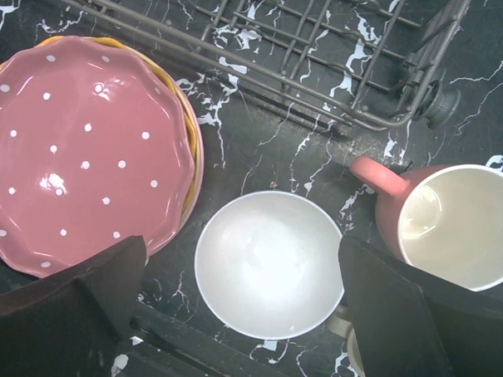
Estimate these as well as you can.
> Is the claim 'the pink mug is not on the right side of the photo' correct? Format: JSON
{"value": "no"}
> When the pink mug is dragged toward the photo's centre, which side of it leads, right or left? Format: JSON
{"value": "left"}
